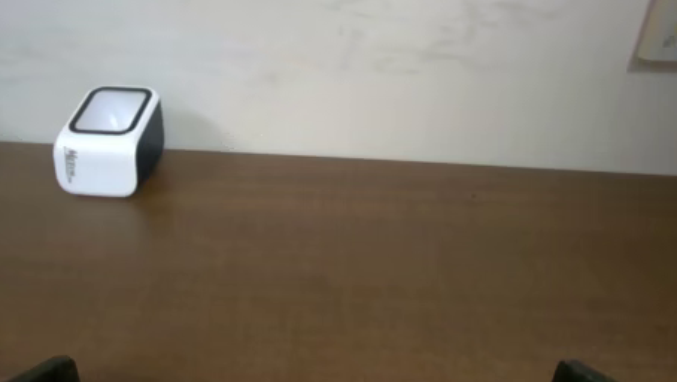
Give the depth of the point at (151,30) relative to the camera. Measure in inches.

22.7

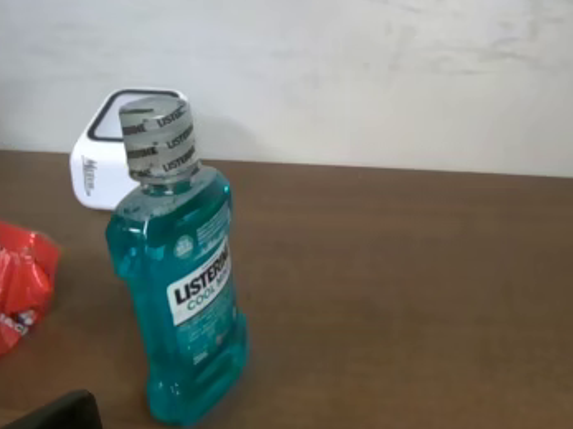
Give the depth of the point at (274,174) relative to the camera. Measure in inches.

24.5

